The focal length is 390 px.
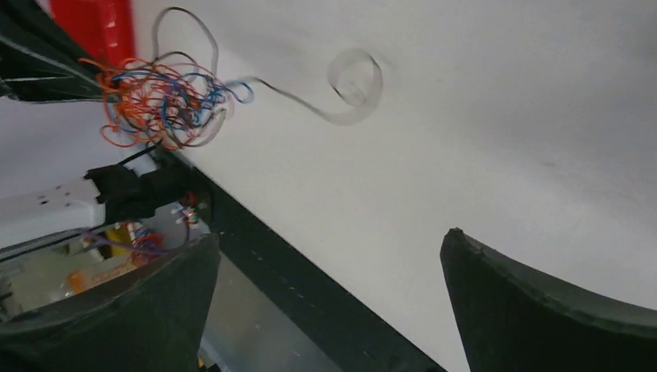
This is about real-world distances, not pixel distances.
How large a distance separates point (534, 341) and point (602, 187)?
0.665ft

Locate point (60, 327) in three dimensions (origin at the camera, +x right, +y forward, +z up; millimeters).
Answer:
(-45, 64, -24)

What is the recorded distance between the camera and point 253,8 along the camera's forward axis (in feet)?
1.377

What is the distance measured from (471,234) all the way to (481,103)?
0.105m

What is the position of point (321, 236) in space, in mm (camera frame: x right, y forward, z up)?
(-8, 454, -60)

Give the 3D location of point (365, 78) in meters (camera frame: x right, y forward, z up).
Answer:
(0.032, 0.341, 0.094)

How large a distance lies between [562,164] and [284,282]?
398mm

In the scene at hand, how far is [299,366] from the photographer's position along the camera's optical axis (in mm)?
596

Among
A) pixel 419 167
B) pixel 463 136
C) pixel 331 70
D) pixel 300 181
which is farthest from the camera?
pixel 300 181

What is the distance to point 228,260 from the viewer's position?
0.662 metres

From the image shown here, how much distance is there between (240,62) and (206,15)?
3.32 inches

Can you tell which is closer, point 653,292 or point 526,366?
point 526,366

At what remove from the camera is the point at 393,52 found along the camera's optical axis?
1.027 ft

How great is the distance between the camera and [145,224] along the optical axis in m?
0.928

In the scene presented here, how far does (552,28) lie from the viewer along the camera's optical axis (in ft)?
0.756

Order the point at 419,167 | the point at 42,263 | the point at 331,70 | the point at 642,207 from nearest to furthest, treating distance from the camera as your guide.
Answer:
1. the point at 642,207
2. the point at 419,167
3. the point at 331,70
4. the point at 42,263

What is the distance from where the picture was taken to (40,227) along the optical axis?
0.527 meters

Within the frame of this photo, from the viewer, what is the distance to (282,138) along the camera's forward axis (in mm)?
452

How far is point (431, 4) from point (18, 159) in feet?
2.846

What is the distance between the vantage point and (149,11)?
595 mm

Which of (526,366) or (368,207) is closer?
(526,366)

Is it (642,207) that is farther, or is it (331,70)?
(331,70)

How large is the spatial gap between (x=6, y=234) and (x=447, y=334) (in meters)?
0.555
